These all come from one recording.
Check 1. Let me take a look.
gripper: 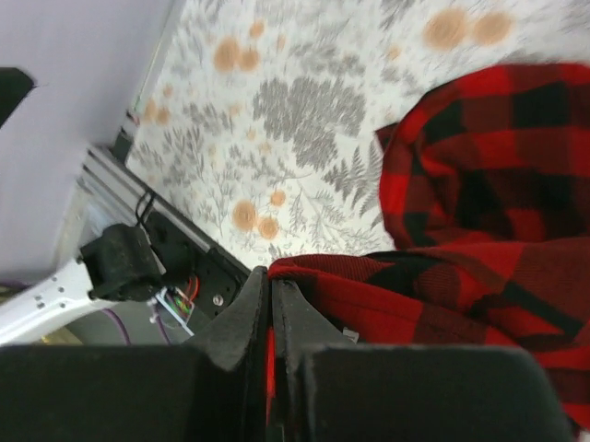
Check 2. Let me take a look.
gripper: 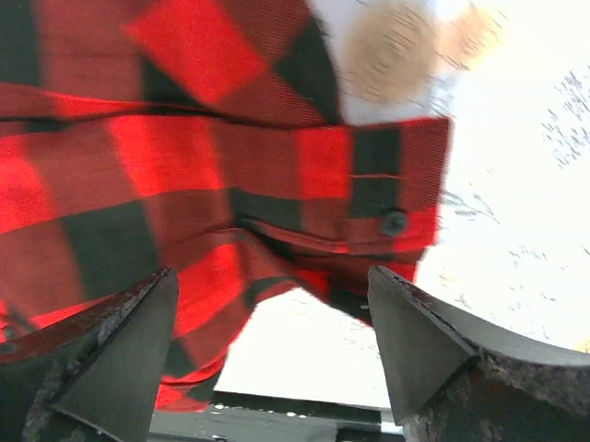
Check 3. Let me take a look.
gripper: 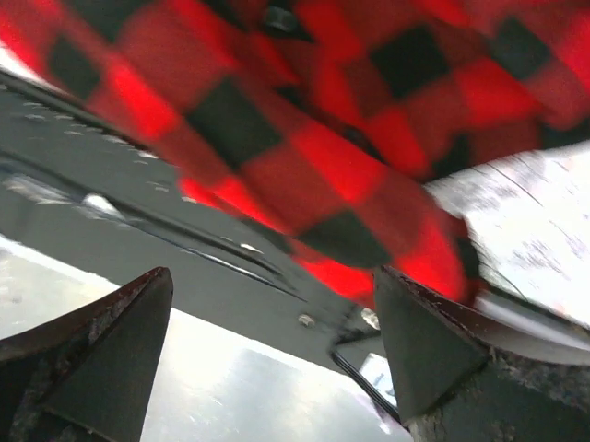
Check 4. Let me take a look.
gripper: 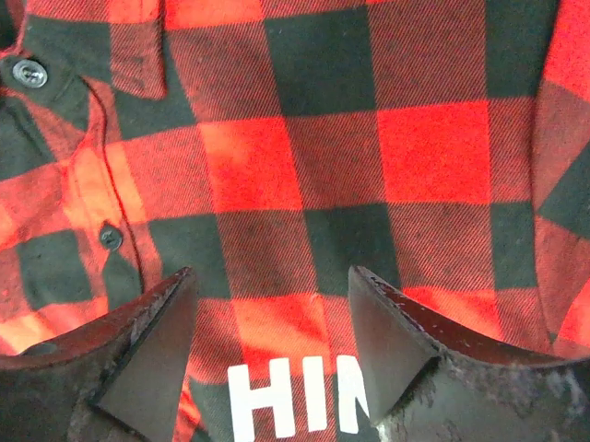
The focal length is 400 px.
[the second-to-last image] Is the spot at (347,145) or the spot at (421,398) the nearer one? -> the spot at (421,398)
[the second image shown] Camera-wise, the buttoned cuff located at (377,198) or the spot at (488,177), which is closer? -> the buttoned cuff located at (377,198)
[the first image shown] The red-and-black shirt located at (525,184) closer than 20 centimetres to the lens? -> no
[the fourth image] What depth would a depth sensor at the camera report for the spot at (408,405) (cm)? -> 8.3 centimetres
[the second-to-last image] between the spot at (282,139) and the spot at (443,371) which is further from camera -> the spot at (282,139)
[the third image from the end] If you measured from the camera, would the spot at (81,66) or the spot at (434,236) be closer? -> the spot at (81,66)
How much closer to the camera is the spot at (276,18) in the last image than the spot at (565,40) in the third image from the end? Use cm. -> 3.5 centimetres
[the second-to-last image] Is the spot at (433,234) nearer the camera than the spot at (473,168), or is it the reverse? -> the spot at (433,234)
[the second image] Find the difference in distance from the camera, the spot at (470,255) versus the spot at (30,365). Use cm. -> 17.3 centimetres
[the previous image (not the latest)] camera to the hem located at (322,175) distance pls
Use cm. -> 18.5 centimetres
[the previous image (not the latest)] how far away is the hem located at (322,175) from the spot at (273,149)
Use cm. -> 2.5 centimetres
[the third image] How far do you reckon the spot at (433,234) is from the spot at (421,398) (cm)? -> 12.3 centimetres
